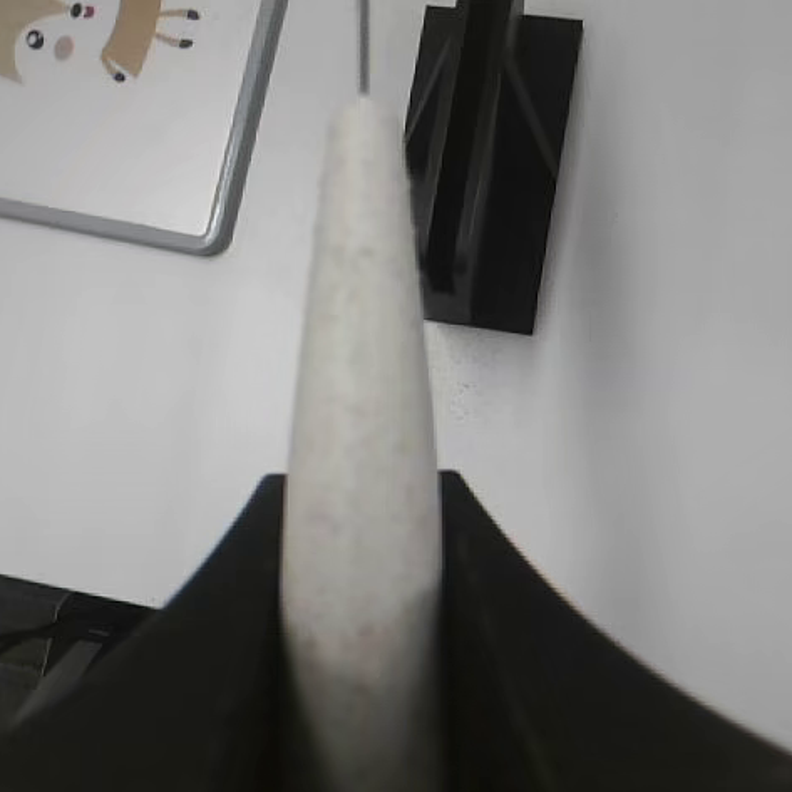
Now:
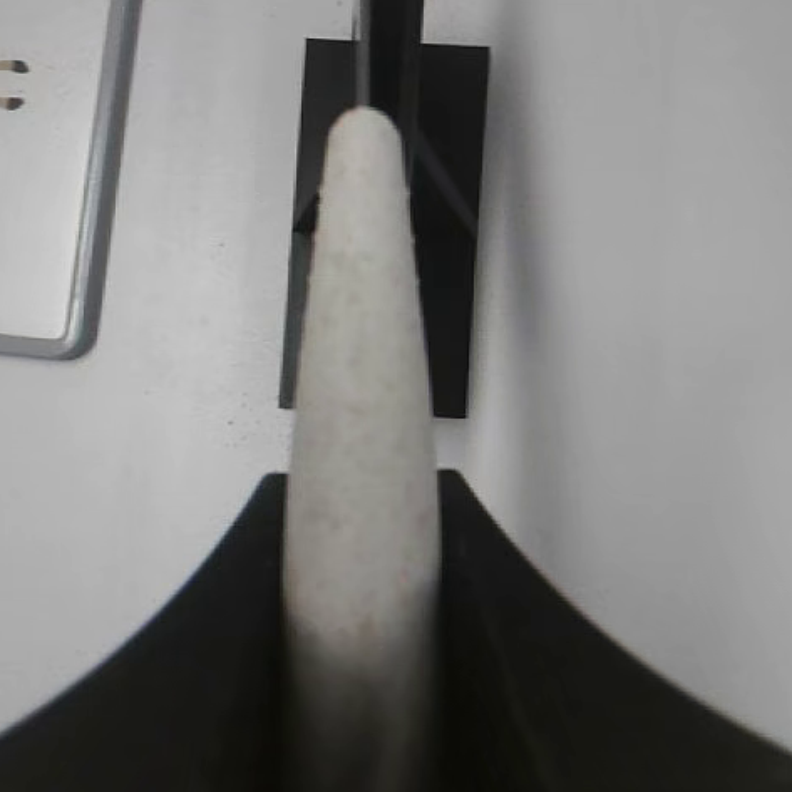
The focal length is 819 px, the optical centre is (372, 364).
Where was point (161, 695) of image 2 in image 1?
on the gripper
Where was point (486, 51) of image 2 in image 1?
[579, 23]
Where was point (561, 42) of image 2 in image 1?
[647, 19]
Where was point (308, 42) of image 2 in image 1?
[428, 9]
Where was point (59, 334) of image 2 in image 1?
[202, 231]
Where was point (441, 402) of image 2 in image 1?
[510, 321]
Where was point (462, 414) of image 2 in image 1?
[530, 330]
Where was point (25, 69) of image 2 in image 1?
[197, 17]
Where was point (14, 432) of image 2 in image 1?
[154, 309]
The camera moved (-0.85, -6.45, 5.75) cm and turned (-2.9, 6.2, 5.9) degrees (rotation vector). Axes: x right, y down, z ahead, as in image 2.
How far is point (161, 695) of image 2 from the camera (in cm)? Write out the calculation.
Same point in image 1: it moves with the camera, so can't triangulate
Depth ≈ 6.8 cm
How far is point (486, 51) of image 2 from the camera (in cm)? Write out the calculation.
Same point in image 1: (579, 23)
Lens distortion: small
With the camera's turn undone = (579, 23) rotated by (2.9, -6.2, -5.9) degrees = (453, -35)
Parallax in y = -35 − 51 = -86 px
Pixels from centre = -35 − 364 = -399 px
Depth = (focal length × move down − pixels from centre × move ahead) / parallax = (819 × (-6.45) − (-399) × 5.75) / (-86) = (-5282.55 − (-2294.25)) / (-86) = -2988.3 / (-86) = 34.7 cm
